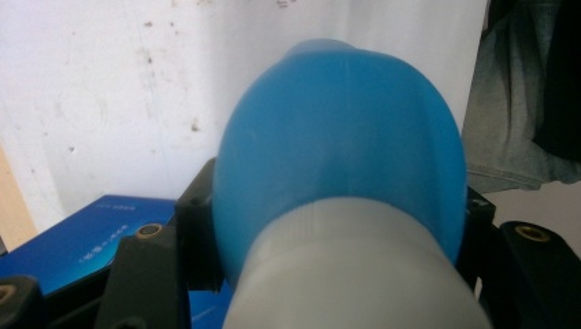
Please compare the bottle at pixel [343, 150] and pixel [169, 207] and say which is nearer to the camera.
the bottle at pixel [343, 150]
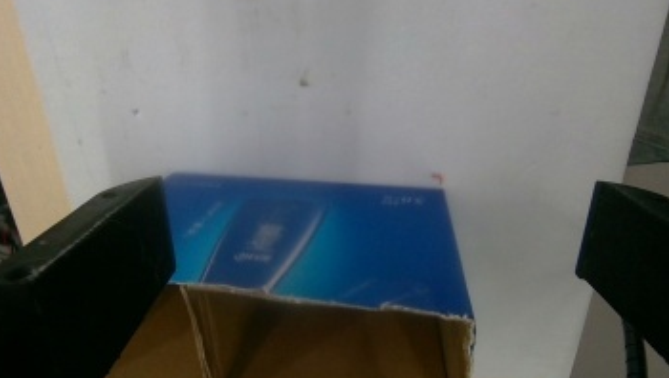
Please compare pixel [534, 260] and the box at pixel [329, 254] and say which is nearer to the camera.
the box at pixel [329, 254]
